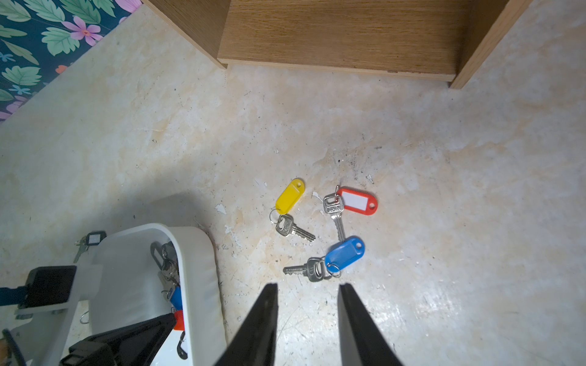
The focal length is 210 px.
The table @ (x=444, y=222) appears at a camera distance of 8.2 in.
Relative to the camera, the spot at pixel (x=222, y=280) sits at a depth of 11.2 in.
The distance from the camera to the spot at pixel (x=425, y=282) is 8.2 in.
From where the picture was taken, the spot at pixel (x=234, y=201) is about 11.4 in away.
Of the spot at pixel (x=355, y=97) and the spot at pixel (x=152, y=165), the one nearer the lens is the spot at pixel (x=355, y=97).
